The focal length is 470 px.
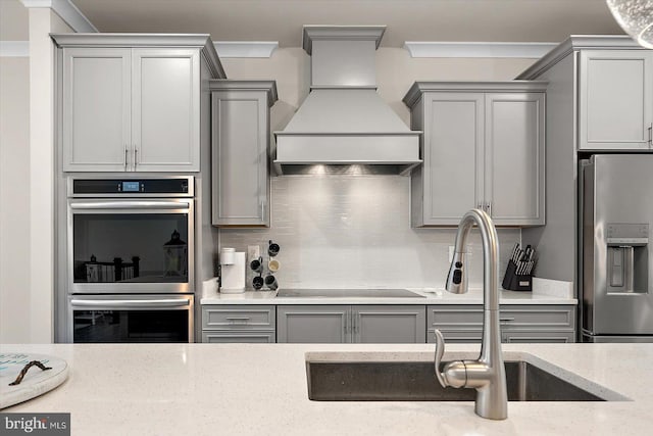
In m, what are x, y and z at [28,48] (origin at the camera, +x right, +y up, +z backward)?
(-2.36, 1.34, -3.75)

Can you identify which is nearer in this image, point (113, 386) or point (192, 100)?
point (113, 386)

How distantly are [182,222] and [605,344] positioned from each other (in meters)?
2.28

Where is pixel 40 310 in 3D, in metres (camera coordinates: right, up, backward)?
(-1.70, -0.55, -2.81)

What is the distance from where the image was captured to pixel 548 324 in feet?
9.80

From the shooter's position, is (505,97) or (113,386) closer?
(113,386)

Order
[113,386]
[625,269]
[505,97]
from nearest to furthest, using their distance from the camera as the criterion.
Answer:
[113,386]
[625,269]
[505,97]

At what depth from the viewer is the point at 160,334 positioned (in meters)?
2.86

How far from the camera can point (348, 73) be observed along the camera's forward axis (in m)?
3.42

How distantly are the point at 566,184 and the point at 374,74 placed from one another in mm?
1497

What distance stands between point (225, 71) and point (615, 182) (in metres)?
2.82

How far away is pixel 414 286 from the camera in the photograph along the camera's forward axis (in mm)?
3670

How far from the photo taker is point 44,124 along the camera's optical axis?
2848 millimetres

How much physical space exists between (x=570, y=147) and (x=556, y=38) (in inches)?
44.2

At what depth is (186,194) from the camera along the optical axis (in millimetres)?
2918

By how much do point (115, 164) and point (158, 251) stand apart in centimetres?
59

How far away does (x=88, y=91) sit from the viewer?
2.91 metres

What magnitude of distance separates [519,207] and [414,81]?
124cm

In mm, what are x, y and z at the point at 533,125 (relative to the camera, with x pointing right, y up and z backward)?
(1460, 656, -3344)

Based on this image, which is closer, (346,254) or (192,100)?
(192,100)

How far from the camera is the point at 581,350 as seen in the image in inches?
62.2

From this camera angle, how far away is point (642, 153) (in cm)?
302

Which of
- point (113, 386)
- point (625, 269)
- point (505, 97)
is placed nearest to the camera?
point (113, 386)
